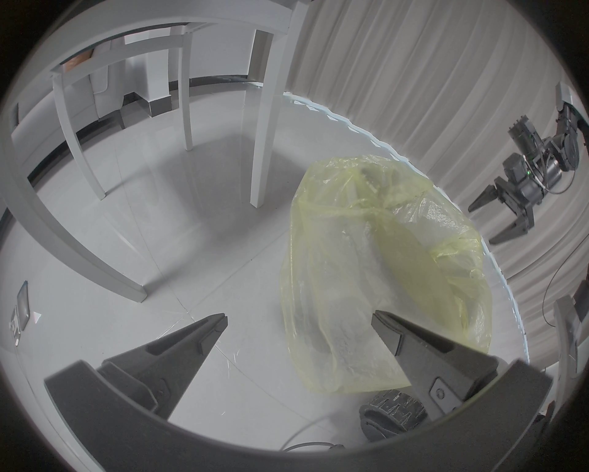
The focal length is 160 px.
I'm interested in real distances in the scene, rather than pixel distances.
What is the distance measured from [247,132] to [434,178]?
1.33m

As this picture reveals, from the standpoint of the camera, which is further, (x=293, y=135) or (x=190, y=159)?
(x=293, y=135)

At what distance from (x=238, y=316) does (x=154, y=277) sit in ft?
0.62

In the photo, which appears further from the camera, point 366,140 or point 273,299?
point 366,140

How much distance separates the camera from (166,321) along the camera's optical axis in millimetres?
215

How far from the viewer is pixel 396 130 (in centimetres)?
95.4

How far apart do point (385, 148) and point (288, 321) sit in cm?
139.7

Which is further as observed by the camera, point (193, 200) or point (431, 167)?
point (431, 167)

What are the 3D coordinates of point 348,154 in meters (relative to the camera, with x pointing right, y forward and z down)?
(0.281, 0.752, -0.431)

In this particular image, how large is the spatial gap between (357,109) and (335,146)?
2.223 feet

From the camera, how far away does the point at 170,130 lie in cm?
51.5

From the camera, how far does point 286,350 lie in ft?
0.81

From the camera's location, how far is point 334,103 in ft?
3.59

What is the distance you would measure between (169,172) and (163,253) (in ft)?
0.93

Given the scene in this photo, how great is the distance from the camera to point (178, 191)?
14.29 inches

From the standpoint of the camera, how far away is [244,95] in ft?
3.34

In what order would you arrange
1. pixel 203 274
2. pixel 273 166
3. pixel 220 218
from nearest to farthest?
pixel 203 274, pixel 220 218, pixel 273 166

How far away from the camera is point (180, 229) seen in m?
0.31

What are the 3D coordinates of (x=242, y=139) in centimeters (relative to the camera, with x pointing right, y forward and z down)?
(-21.5, 57.3, -39.9)

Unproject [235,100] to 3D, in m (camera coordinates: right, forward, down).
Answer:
(-0.429, 0.877, -0.972)

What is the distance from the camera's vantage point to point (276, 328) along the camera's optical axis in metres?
0.27

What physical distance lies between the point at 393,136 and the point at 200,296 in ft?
4.95

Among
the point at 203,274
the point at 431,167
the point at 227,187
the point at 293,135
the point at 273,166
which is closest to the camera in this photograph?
the point at 203,274
